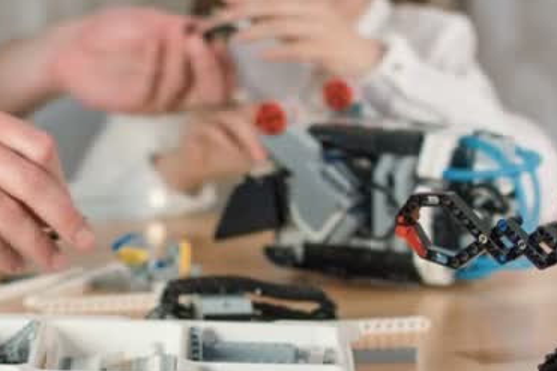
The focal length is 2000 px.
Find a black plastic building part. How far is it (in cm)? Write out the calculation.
Pixel: (251, 290)
Endpoints: (161, 295), (337, 307)
Size in pixels = √((337 - 161)² + (307 - 295)²) = 176 px
Actual size ≈ 12.2 cm
Distance from the camera = focal length × actual size / size in pixels = 2000 × 12.2 / 176 = 138.6 cm
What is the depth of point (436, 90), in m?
1.85
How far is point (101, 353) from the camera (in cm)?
126.4
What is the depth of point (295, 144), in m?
1.57
